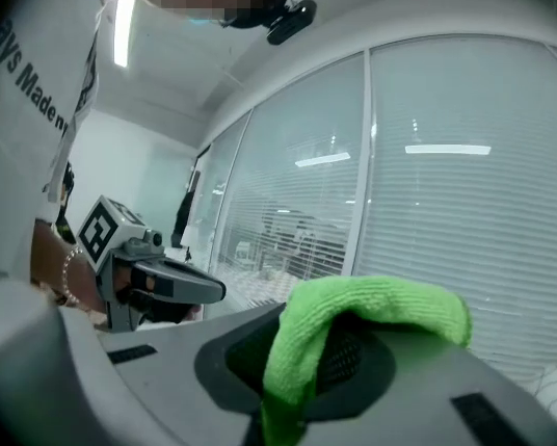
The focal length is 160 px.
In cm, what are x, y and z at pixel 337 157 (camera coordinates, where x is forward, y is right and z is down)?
(59.0, 23.7, -27.1)

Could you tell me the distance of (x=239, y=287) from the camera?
0.906m

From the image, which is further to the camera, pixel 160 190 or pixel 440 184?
pixel 160 190

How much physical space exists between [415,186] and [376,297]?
47.4cm

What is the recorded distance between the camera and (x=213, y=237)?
1.333 meters

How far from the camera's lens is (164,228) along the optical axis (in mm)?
2513

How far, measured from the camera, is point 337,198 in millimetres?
551

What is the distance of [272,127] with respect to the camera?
41.64 inches

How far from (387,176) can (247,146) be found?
3.866ft

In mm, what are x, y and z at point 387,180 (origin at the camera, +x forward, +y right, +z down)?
(421, 341, -138)

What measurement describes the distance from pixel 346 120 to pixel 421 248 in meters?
0.611

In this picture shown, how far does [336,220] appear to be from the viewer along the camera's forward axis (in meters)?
0.533

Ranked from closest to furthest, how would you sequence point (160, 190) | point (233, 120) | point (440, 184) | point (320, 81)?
point (440, 184) → point (320, 81) → point (233, 120) → point (160, 190)

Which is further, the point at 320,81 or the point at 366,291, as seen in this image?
the point at 320,81

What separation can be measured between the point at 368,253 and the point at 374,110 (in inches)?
22.56

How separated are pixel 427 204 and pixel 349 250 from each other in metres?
0.268

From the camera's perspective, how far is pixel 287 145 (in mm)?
871

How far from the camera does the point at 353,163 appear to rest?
1.724ft

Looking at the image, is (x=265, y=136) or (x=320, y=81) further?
(x=265, y=136)

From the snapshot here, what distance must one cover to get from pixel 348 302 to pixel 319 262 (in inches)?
19.85

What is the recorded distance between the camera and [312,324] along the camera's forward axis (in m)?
0.068

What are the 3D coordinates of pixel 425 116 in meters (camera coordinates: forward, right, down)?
(0.339, 0.488, -0.370)

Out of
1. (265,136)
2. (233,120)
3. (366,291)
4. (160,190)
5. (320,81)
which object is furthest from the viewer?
(160,190)
